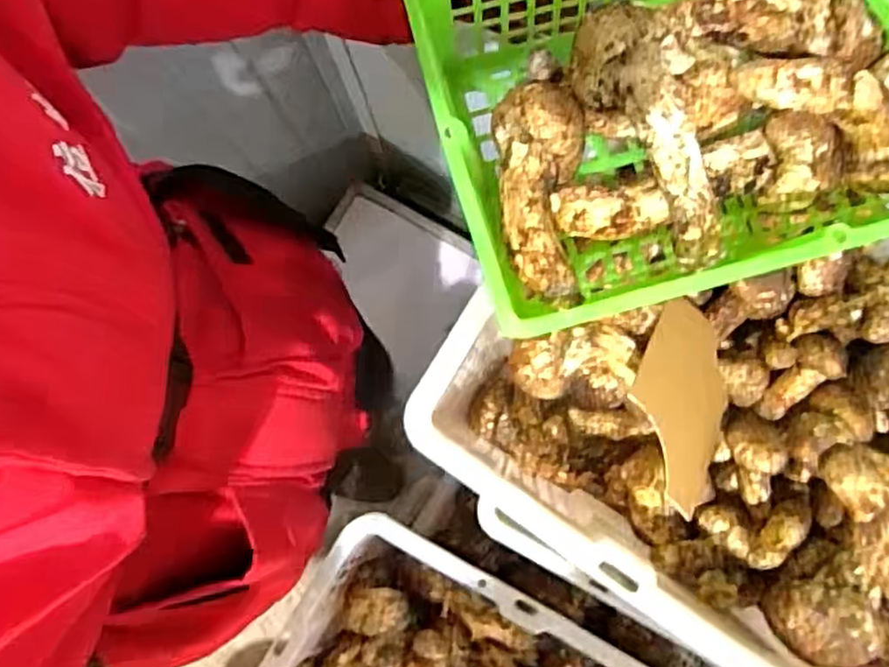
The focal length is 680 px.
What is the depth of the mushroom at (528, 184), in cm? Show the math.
Opposite edges: (538, 80), (538, 301)
Actual size ≈ 12.3 cm
Size in the image = 301 - 80 = 221 px
Distance = focal length × actual size / size in the image = 680 × 12.3 / 221 = 37.8 cm
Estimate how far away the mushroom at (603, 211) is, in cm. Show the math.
Opposite edges: (552, 213), (668, 209)
Actual size ≈ 6.9 cm
Size in the image = √((668 - 552)² + (213 - 209)²) = 116 px
Distance = focal length × actual size / size in the image = 680 × 6.9 / 116 = 40.4 cm
